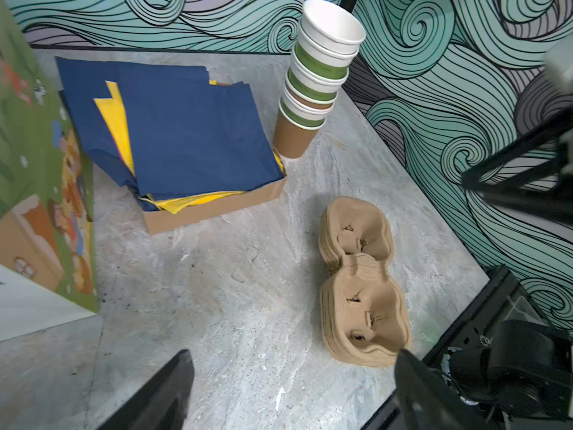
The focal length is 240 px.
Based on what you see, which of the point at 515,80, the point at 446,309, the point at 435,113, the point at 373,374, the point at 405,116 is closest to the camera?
the point at 373,374

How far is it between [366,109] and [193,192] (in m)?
0.610

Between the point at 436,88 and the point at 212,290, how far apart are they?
632 millimetres

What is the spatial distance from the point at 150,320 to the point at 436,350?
1.379ft

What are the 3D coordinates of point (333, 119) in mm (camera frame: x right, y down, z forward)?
(117, -220, 598)

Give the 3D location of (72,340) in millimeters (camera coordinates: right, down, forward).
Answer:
(-222, 123, 254)

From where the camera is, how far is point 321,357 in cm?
32.0

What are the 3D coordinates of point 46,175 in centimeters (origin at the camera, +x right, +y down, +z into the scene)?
(-21.0, -3.2, 21.9)

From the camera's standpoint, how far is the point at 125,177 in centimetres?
29.0

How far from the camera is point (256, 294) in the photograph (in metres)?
0.334

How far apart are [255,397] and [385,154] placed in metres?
0.544

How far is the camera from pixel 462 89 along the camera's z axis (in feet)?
1.711

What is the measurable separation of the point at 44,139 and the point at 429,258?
0.581 meters

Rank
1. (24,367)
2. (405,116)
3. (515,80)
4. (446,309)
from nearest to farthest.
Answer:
(24,367) < (446,309) < (515,80) < (405,116)

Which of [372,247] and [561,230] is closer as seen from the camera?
[372,247]

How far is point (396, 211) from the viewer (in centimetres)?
50.7

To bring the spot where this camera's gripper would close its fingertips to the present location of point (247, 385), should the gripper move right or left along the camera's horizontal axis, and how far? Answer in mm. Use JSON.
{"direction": "left", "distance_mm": 48}

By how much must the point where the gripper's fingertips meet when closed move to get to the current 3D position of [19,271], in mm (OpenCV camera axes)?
(-171, -20, 64)

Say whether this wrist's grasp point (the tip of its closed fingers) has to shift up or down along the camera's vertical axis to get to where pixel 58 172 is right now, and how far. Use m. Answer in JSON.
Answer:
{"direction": "up", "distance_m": 0.092}

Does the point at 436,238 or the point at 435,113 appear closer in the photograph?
the point at 436,238

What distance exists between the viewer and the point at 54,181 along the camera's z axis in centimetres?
23.3

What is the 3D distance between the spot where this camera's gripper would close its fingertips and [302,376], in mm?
251

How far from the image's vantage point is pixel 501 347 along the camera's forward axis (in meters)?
0.274

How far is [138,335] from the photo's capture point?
27.3 centimetres

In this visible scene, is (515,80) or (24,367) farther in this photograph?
(515,80)

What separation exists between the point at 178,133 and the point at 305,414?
0.390m

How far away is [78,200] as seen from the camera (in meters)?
0.284
